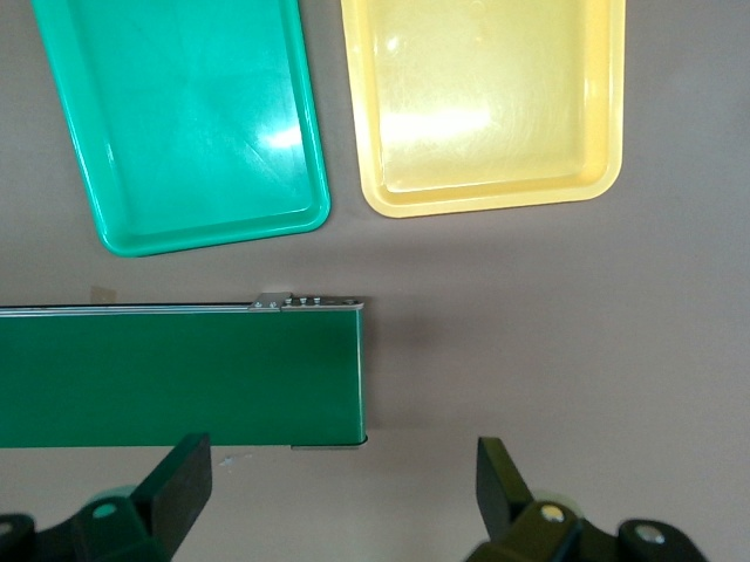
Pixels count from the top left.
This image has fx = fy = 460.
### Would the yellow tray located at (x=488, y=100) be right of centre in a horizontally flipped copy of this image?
no

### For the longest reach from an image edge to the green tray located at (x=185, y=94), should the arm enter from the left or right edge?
right

